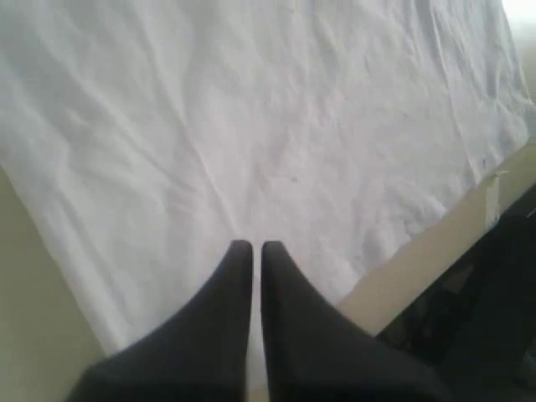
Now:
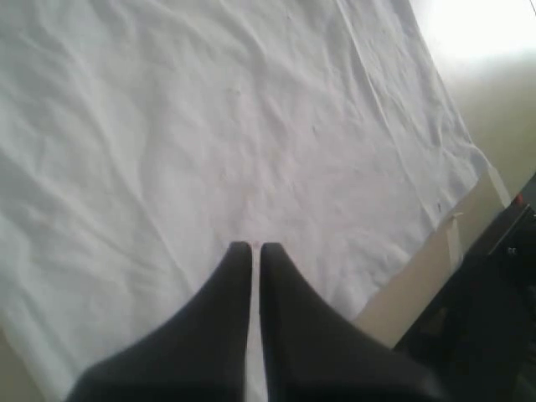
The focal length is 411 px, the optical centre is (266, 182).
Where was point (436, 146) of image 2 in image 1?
[491, 96]
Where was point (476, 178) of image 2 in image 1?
[526, 137]
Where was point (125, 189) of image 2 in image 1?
[167, 104]
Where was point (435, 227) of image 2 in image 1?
[476, 183]
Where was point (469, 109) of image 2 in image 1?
[531, 61]
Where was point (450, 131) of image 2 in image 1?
[508, 82]
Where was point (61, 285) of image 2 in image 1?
[100, 195]
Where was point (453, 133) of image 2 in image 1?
[511, 85]
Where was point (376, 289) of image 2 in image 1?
[408, 238]
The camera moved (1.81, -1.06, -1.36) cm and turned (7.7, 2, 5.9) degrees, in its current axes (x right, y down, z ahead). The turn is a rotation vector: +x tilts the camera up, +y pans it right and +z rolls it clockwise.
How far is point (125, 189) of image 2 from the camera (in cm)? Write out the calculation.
In image 1: (167, 104)
Lens distortion: small
Without the rotation = (167, 104) rotated by (-7.7, -2, -5.9) degrees = (149, 171)
Parallax in x = 149 - 125 = 24 px
Pixels from centre = 149 - 266 = -117 px
Depth = (focal length · move right - pixels from centre · move ahead) / parallax = (411 · 1.81 - (-117) · (-1.36)) / 24 = (743.91 - 159.12) / 24 = 584.79 / 24 = 24.4 cm
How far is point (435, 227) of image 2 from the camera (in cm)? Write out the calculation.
In image 1: (476, 183)
Lens distortion: small
Without the rotation = (476, 183) rotated by (-7.7, -2, -5.9) degrees = (461, 217)
Parallax in x = 461 - 435 = 26 px
Pixels from centre = 461 - 266 = 195 px
Depth = (focal length · move right - pixels from centre · move ahead) / parallax = (411 · 1.81 - 195 · (-1.36)) / 26 = (743.91 - (-265.2)) / 26 = 1009.11 / 26 = 38.8 cm
